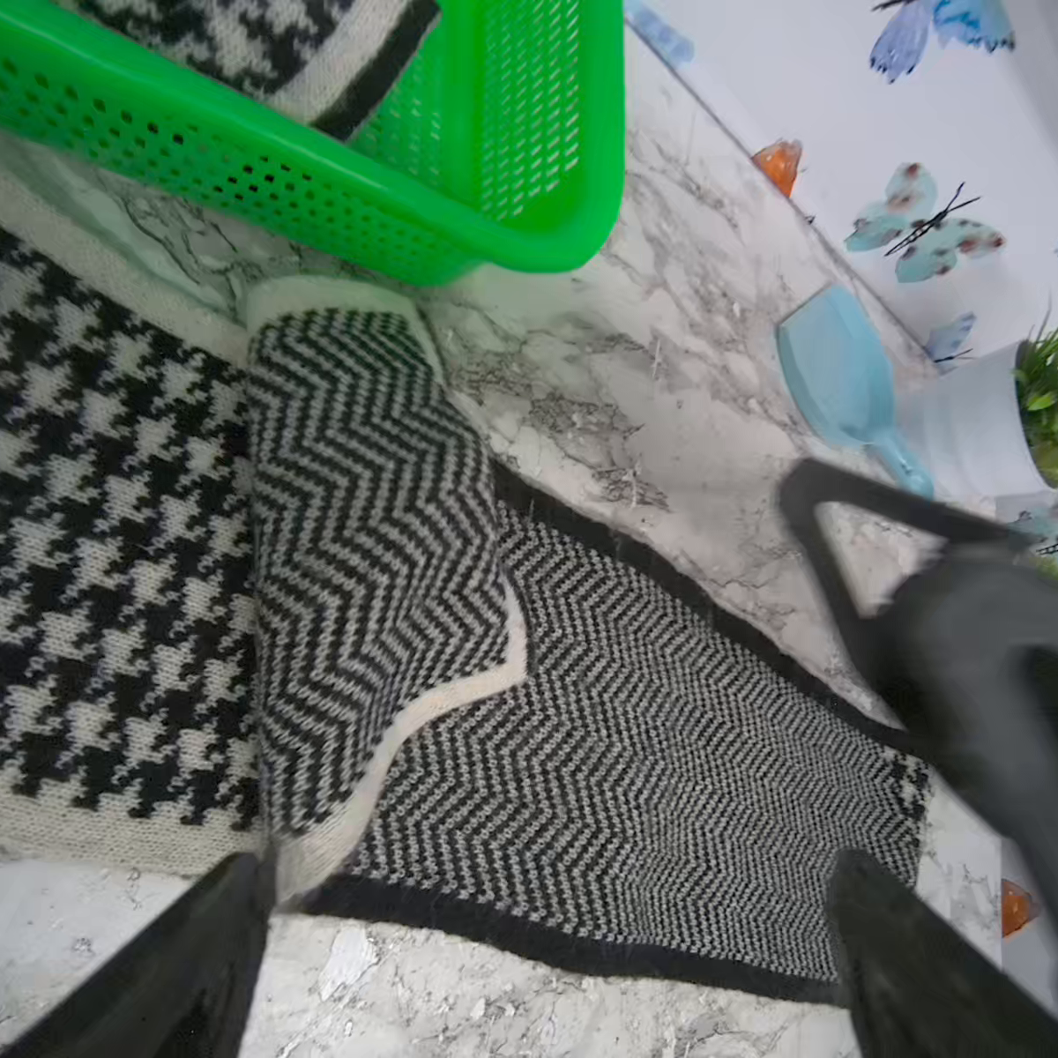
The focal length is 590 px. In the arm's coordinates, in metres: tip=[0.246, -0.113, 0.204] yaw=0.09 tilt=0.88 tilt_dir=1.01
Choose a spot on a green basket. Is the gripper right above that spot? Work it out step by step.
Green basket: pixel (478, 174)
Where the gripper would land: (293, 757)
Gap right in the image ≈ 0.083 m
Gap up in the image ≈ 0.279 m
Image right, in the arm's axes = (cos(yaw), sin(yaw)) = (cos(0.09), sin(0.09)) = (0.996, 0.090)
Image up, in the arm's axes = (-sin(yaw), cos(yaw)) = (-0.090, 0.996)
Move = gap right × image right + gap up × image up = 0.083 × (0.996, 0.090) + 0.279 × (-0.090, 0.996) = (0.058, 0.285) m
Target = tip + move = (0.246, -0.113) + (0.058, 0.285) = (0.304, 0.172) m
Length of the move = √(0.058² + 0.285²) = 0.291 m
Lined up (within 0.02 m)? 0.291 ≥ 0.02, so no
